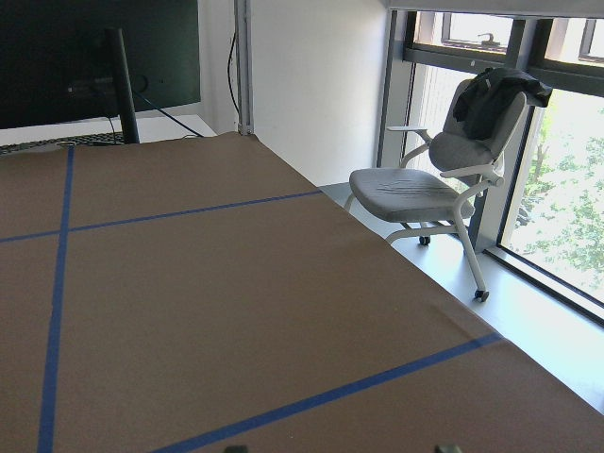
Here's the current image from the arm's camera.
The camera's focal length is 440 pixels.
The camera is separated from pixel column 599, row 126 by 1.82 meters.
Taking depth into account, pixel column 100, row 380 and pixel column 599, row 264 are 2.15 meters apart.
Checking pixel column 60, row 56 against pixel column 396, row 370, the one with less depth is pixel column 396, row 370.
